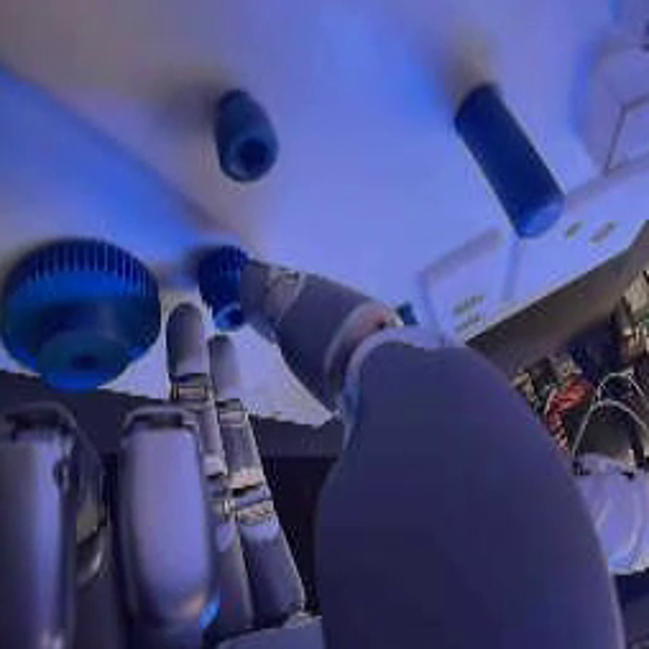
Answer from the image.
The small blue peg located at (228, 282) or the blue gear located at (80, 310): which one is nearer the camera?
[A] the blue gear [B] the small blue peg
A

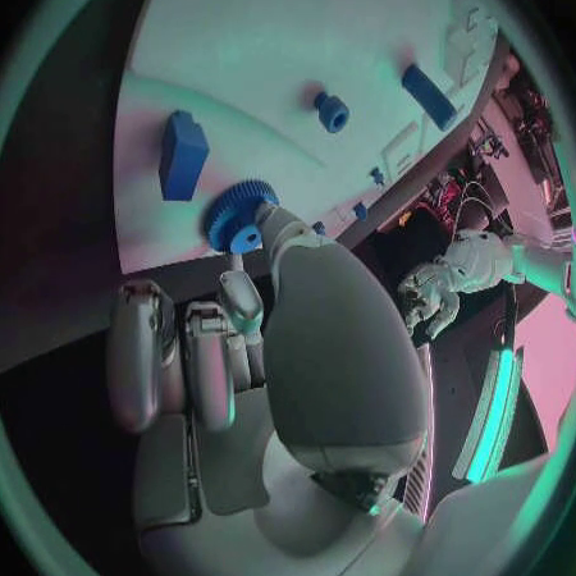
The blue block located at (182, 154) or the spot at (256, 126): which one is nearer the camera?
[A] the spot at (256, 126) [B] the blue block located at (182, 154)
B

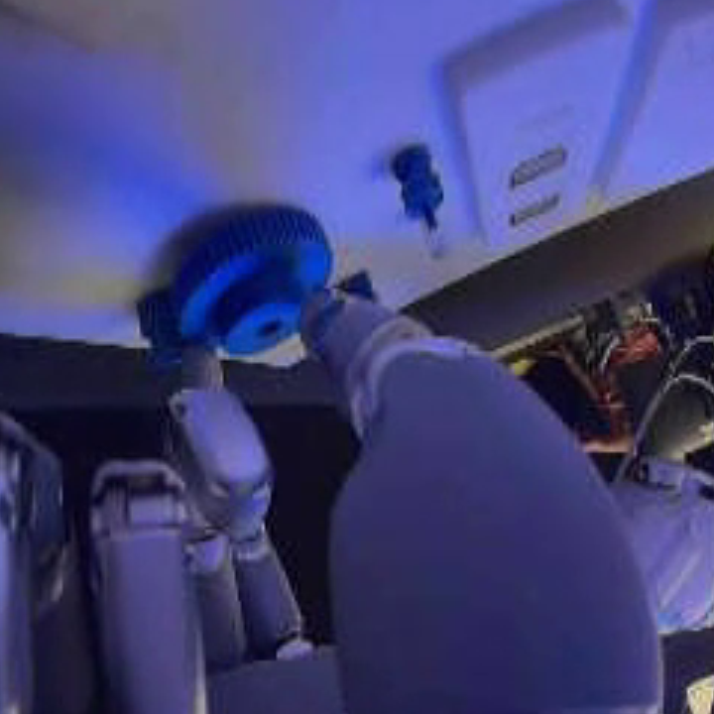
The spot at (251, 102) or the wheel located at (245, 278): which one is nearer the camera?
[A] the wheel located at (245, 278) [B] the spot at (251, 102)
B

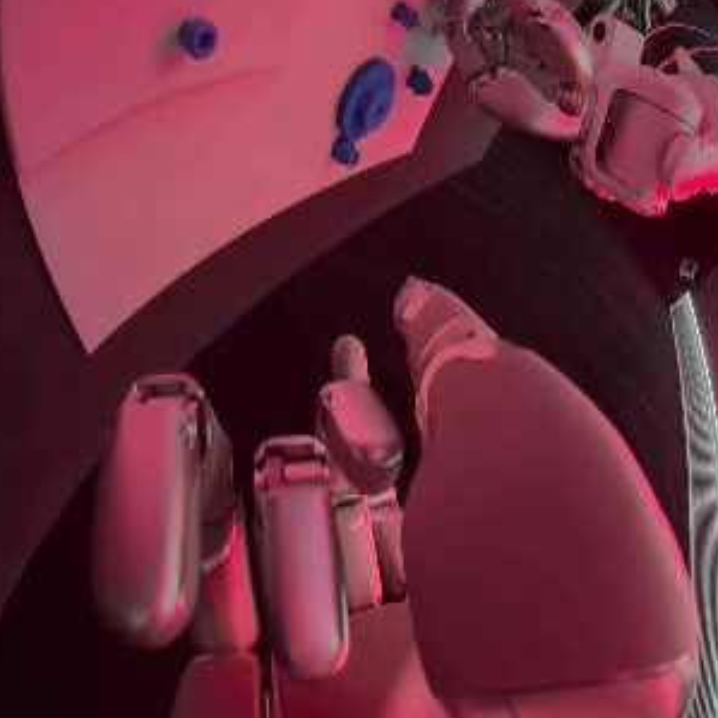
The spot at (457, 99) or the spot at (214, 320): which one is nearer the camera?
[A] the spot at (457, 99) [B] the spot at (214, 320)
B

